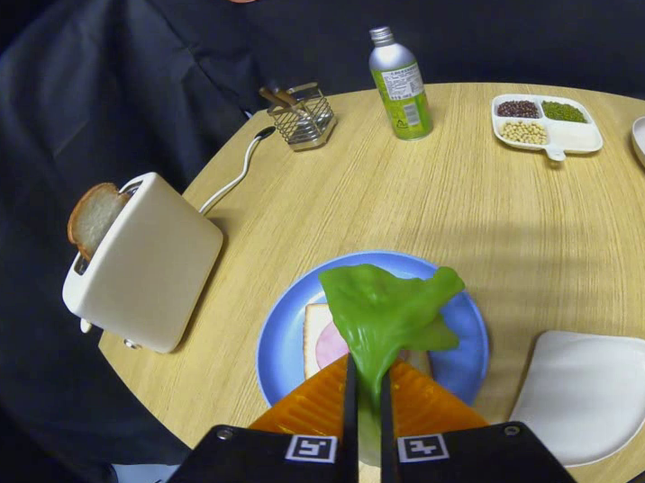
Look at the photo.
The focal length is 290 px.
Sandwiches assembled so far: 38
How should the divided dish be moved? Keep it level and move it slowly so the beans don't spill or mix.
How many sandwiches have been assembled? 38 sandwiches have been assembled so far.
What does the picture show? A gripper holds a lettuce leaf over a sandwich on a blue plate, on a wooden table with a toaster, a bottle and a divided dish of beans.
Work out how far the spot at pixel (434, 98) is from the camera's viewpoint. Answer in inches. 18.0
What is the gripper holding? A green lettuce leaf
